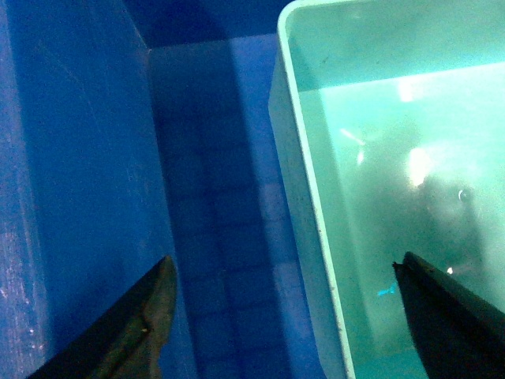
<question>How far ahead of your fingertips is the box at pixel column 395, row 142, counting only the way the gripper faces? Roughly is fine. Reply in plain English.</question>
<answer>That'd be 17 cm.</answer>
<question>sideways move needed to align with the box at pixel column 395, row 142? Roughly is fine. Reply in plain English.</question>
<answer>Best guess: 10 cm right.</answer>
